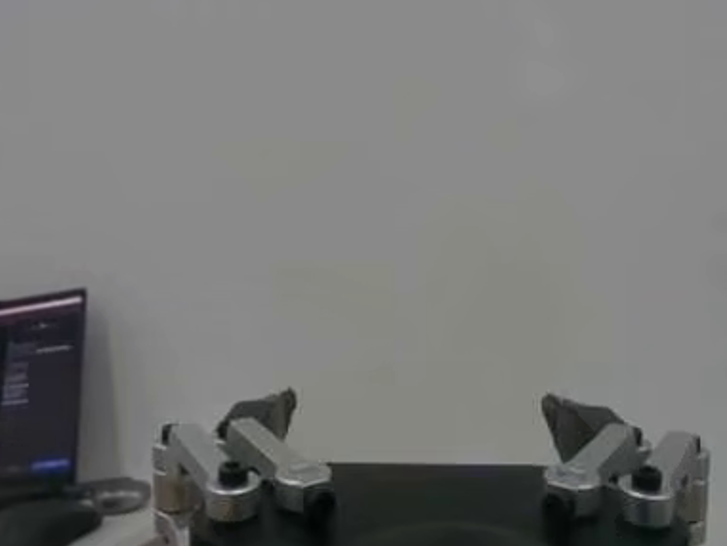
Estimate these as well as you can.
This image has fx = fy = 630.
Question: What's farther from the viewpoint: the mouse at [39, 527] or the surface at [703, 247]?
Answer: the surface at [703, 247]

